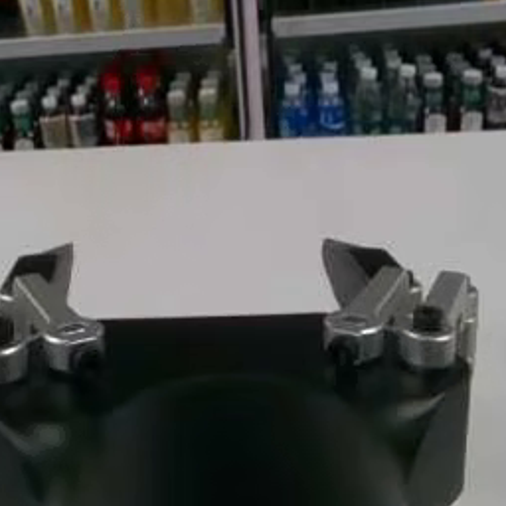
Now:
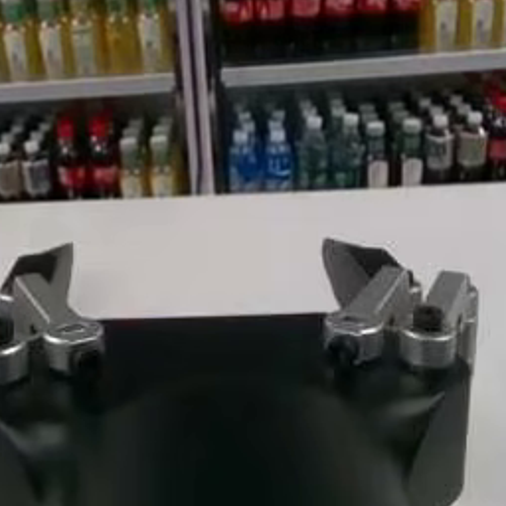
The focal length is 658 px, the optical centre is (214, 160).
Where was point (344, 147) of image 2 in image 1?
[400, 99]
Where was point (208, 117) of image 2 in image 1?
[259, 69]
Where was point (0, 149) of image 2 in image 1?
[47, 103]
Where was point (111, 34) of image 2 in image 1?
out of view
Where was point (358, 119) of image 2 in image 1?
[415, 70]
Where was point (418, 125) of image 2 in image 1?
[478, 77]
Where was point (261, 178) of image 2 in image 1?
[313, 132]
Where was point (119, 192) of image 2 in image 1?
[167, 146]
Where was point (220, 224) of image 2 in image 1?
[290, 171]
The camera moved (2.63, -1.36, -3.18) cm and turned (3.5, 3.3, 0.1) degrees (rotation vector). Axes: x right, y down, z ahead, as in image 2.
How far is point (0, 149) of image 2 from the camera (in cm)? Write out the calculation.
Same point in image 1: (47, 103)
Lens distortion: small
With the camera's turn undone = (47, 103) rotated by (-3.5, -3.3, -0.1) degrees = (7, 143)
Parallax in x = 7 - 0 = 7 px, too small to triangulate
Depth by eye ≈ 147.0 cm
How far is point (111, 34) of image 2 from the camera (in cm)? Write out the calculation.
Same point in image 1: out of view, so can't triangulate
Depth by eye ≈ 139.4 cm
